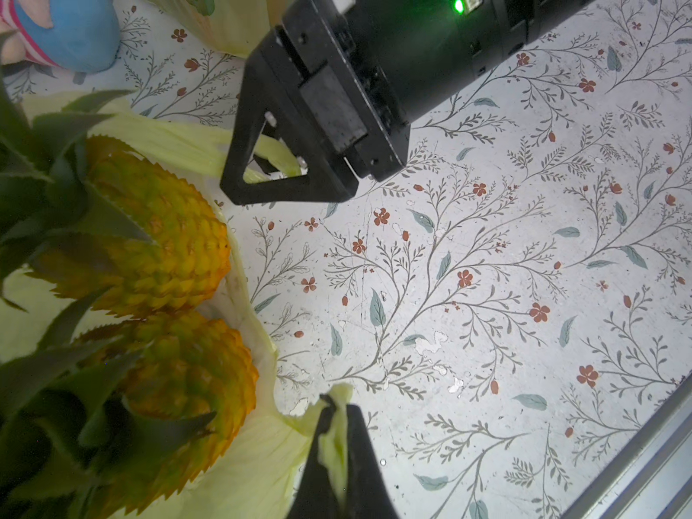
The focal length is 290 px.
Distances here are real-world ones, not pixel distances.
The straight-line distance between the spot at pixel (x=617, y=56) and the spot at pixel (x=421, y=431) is 438 mm.
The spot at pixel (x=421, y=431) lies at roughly 247 mm from the camera.
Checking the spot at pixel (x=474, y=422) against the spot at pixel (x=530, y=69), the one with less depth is the spot at pixel (x=474, y=422).
